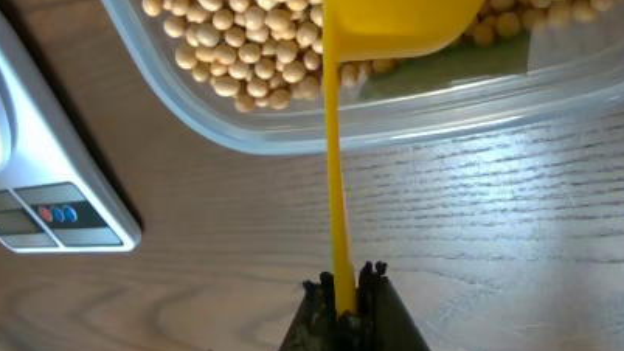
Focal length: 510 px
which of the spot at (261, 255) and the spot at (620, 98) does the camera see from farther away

The spot at (261, 255).

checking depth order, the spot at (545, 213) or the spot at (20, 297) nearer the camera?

The spot at (545, 213).

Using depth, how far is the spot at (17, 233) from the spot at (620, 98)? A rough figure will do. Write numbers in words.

Forty-one centimetres.

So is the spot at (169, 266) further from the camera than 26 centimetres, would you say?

Yes.

